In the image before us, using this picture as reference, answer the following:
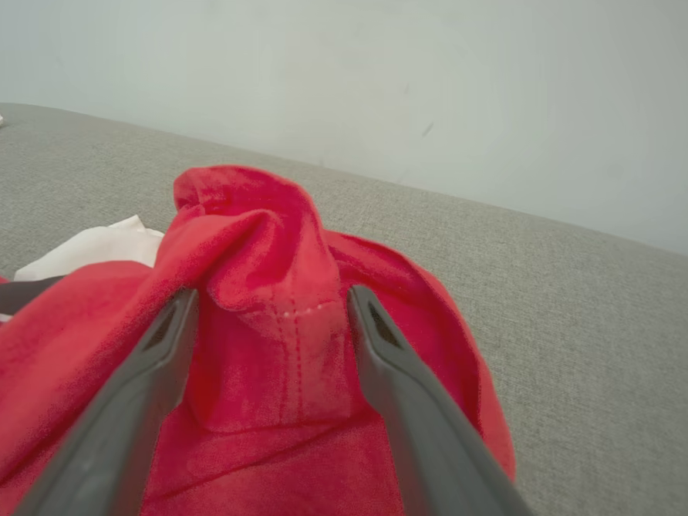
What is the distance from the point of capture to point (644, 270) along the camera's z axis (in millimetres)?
252

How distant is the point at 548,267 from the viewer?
0.241 meters

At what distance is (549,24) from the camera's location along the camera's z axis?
382mm

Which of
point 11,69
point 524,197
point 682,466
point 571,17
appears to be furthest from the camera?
point 11,69

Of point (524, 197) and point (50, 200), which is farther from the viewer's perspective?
point (524, 197)

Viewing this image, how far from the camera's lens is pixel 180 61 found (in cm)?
49.5

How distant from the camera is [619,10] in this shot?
1.194 ft

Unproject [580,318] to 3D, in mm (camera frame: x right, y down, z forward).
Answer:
(118, 31, 205)

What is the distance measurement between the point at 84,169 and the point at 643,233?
22.19 inches

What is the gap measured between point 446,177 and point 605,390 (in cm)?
34.6

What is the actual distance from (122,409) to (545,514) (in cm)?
13.7

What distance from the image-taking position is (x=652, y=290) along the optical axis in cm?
23.4

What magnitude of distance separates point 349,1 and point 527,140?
23.5 centimetres

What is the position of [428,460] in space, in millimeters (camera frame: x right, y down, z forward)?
(15, 35, 64)

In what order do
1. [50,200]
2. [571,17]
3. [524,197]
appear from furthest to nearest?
[524,197]
[571,17]
[50,200]

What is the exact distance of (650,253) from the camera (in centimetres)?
27.3

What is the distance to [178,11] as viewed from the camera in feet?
1.515

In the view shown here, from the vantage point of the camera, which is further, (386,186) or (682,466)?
(386,186)

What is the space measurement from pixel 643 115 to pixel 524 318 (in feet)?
1.048

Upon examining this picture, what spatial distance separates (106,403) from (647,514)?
172 mm

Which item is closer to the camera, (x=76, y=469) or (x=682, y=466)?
(x=76, y=469)

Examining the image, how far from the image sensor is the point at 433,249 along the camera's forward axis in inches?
9.55

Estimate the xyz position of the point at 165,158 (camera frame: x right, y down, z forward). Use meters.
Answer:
(-0.160, -0.090, 0.328)
